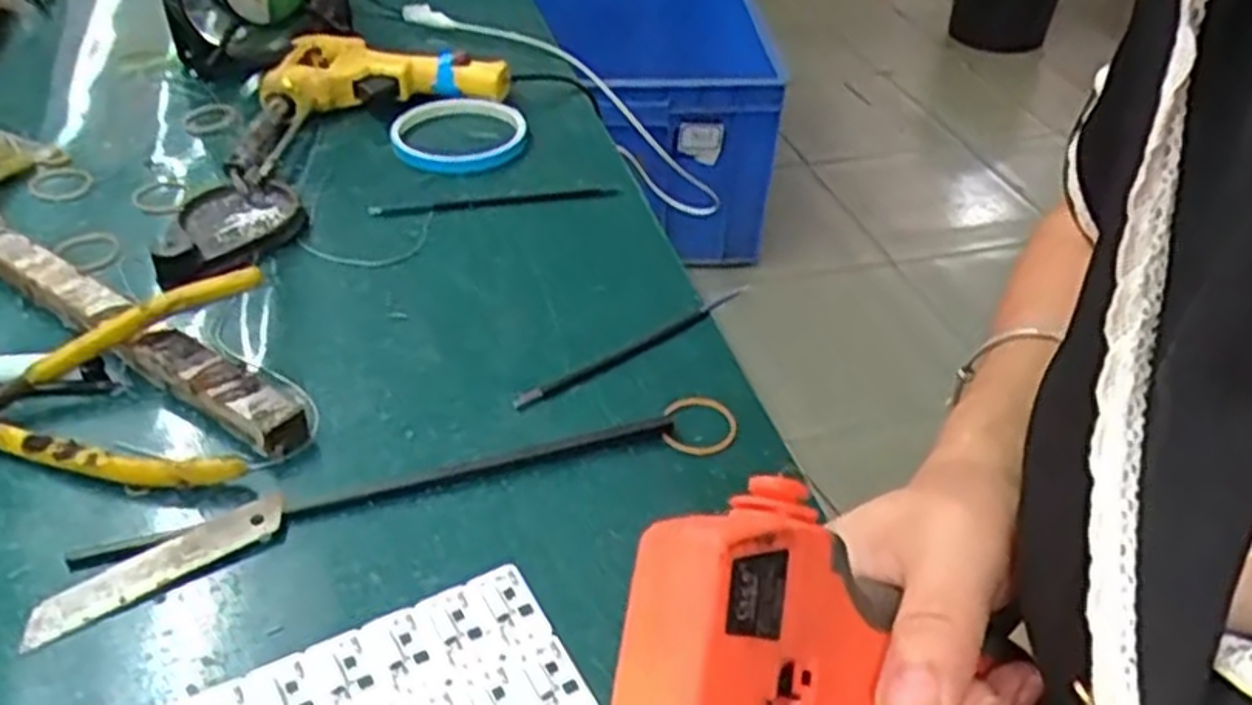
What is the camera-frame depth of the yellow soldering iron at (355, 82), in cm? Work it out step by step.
Edge pixels: (225, 169), (509, 64)
Physical size parallel to the image plane ≈ 19.5 cm
Size in the image = √((509 − 225)² + (169 − 64)²) = 303 px
Focal length ≈ 980 px
Depth = focal length × physical size / size in the image = 980 × 19.5 / 303 = 63.1 cm
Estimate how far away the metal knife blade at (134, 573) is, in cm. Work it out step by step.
Edge pixels: (24, 630), (282, 507)
Physical size parallel to the image plane ≈ 10.5 cm
Size in the image = √((282 − 24)² + (630 − 507)²) = 286 px
Depth = focal length × physical size / size in the image = 980 × 10.5 / 286 = 36.0 cm
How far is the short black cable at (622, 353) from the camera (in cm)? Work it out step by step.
Edge pixels: (512, 404), (746, 288)
Physical size parallel to the image plane ≈ 12.7 cm
Size in the image = √((746 − 512)² + (404 − 288)²) = 261 px
Depth = focal length × physical size / size in the image = 980 × 12.7 / 261 = 47.7 cm
